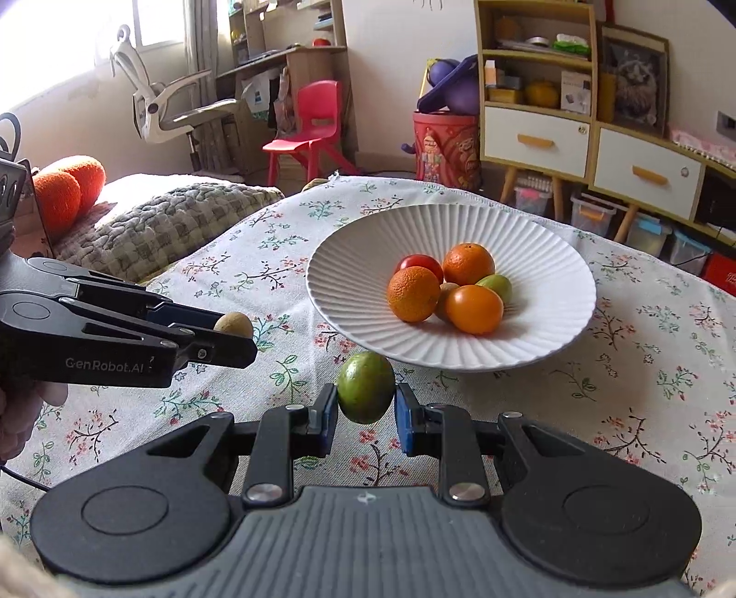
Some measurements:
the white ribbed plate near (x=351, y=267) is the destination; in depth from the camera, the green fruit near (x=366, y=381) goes farther
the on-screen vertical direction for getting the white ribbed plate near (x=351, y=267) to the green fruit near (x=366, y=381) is down
